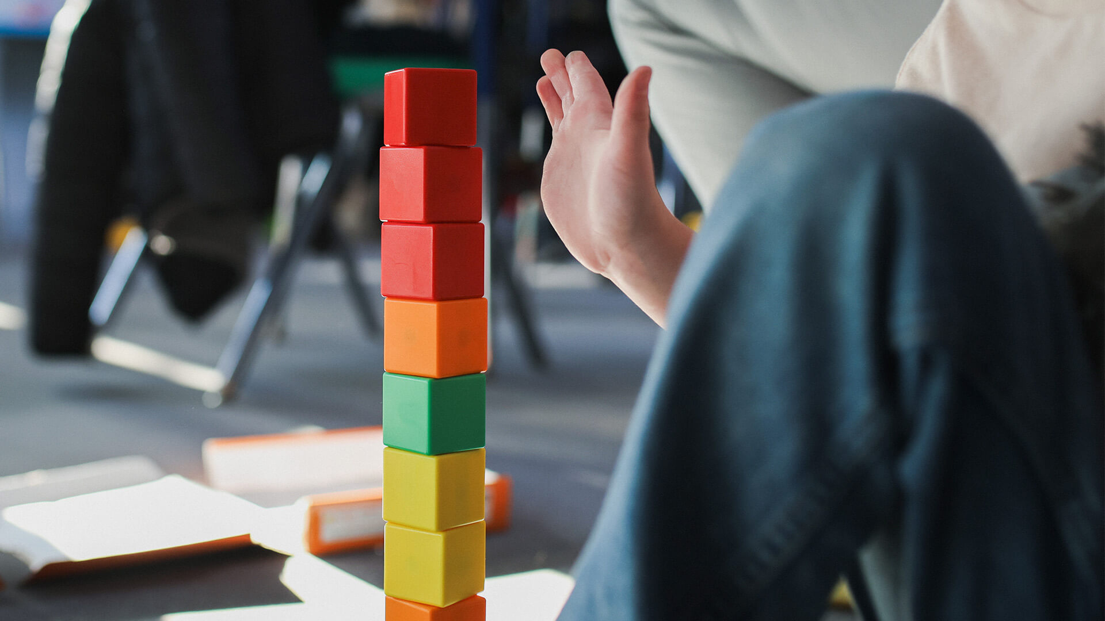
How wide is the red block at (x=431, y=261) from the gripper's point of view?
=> 2.3 centimeters.
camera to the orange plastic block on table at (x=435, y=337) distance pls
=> 42.3 centimeters.
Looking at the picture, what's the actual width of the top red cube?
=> 2.3 centimeters.
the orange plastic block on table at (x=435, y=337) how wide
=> 2.3 centimeters.
